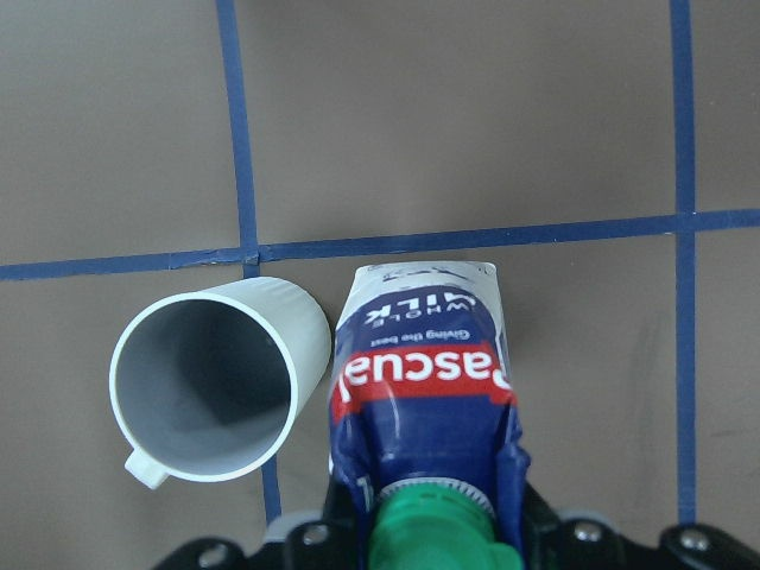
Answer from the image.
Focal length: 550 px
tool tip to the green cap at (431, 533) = 4.2 cm
